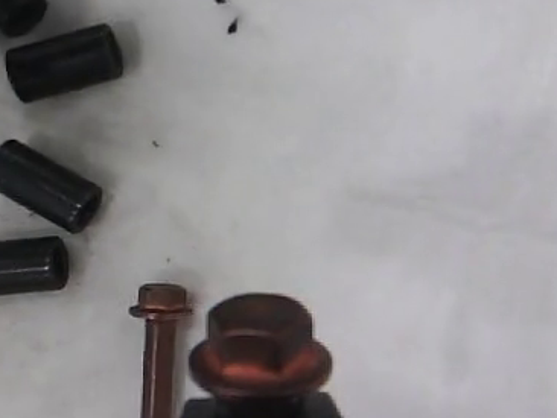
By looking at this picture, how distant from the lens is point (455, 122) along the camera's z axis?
0.749 ft

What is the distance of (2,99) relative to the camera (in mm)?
234

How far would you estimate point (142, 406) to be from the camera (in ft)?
0.747

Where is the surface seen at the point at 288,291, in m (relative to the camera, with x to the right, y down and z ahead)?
(0.003, 0.025, 0.230)

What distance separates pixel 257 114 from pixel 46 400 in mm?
112

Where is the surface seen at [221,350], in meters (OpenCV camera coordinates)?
(-0.007, 0.018, 0.093)

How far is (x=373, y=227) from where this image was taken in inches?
9.01

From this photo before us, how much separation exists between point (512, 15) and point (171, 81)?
0.105 m

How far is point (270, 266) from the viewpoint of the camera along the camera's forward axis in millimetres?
230

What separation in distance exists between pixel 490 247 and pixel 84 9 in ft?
0.475

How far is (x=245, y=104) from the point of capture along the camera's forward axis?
23.1cm

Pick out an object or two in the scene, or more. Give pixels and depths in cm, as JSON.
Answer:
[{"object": "copper bolt", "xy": [259, 344], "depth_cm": 9.2}]

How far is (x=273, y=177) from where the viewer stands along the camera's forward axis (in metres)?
0.230

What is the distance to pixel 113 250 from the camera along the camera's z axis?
232 millimetres

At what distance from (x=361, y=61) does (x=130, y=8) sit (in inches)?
2.90
